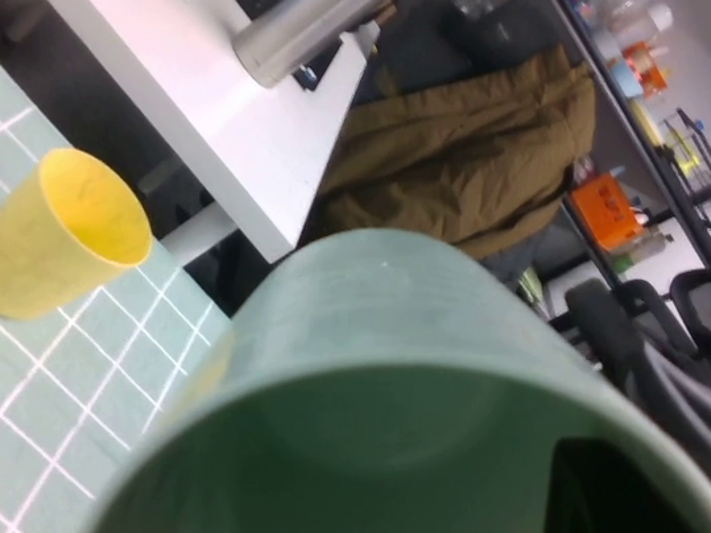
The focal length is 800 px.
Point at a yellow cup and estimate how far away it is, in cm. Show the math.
Position in the image: (54, 246)
Edges: (7, 200), (100, 284)
Size in pixels = √((100 - 7)² + (284 - 200)²) = 125 px
True size ≈ 6.4 cm
Distance from the camera = focal length × true size / size in pixels = 800 × 6.4 / 125 = 41.0 cm
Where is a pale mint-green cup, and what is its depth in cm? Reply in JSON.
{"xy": [356, 447], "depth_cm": 19.0}
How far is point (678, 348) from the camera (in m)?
2.096
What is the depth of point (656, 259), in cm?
253.2
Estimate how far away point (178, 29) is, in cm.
87.2
